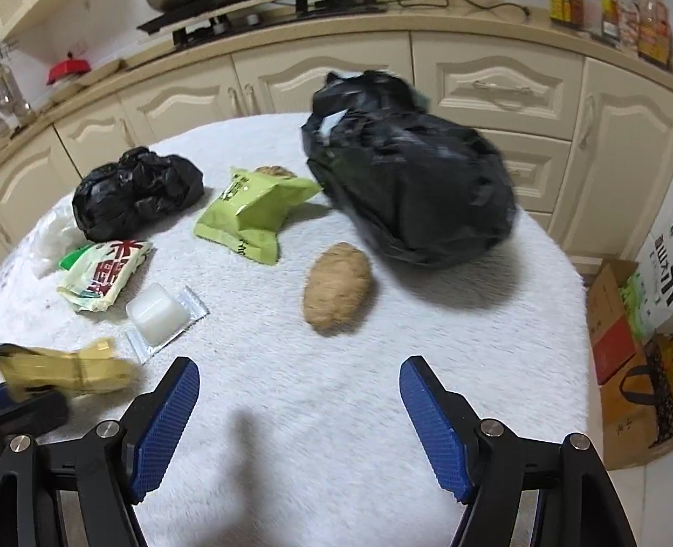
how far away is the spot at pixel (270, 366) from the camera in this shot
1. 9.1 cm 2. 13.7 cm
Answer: 2
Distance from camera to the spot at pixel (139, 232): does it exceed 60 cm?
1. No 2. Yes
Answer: 1
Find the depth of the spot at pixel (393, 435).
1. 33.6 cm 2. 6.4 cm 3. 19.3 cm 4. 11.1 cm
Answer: 4
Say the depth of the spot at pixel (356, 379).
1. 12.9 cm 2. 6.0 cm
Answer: 1
